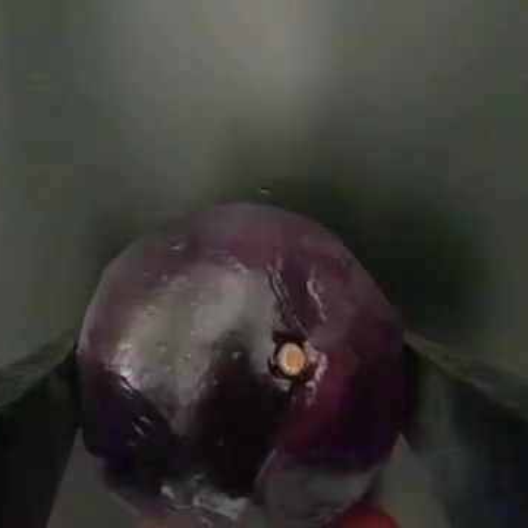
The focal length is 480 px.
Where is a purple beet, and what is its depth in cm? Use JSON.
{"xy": [241, 351], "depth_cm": 8.1}
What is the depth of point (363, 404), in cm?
8.5
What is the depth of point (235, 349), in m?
0.081
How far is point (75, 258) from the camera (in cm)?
13.5
